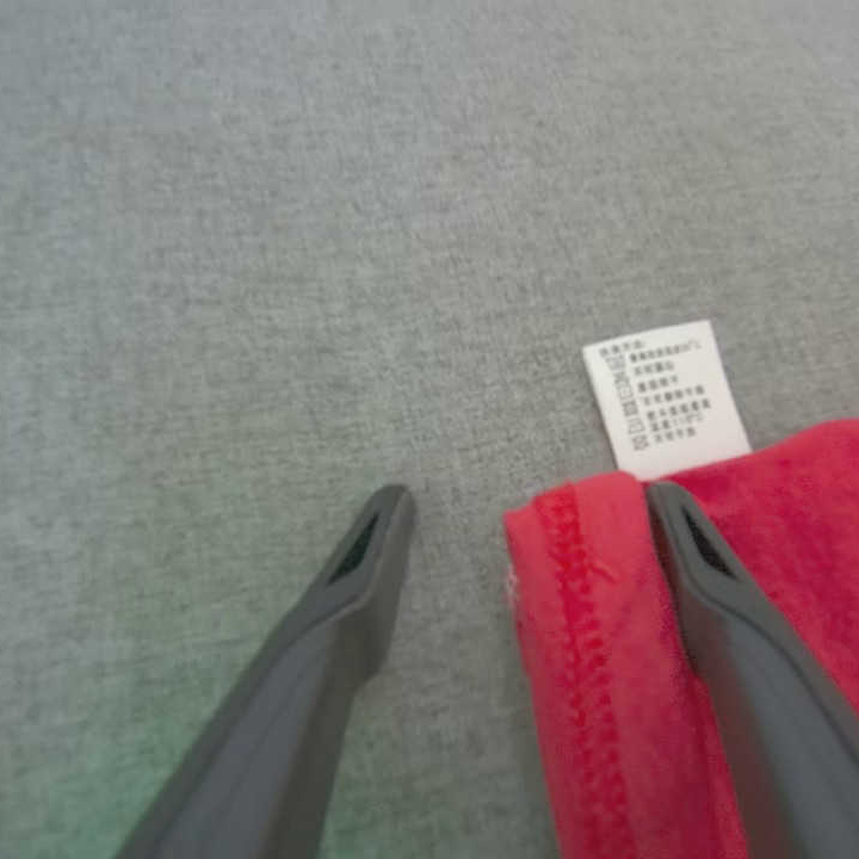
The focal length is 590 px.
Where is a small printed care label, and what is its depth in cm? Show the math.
Location: (666, 396)
Endpoints: (647, 330), (685, 469)
Apparent size = sqrt((685 - 647)^2 + (469 - 330)^2) = 144 px
True size ≈ 2.8 cm
Depth = focal length * true size / apparent size = 590 * 2.8 / 144 = 11.5 cm
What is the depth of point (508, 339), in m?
0.11
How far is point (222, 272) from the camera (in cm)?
10.4
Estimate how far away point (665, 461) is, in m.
0.10
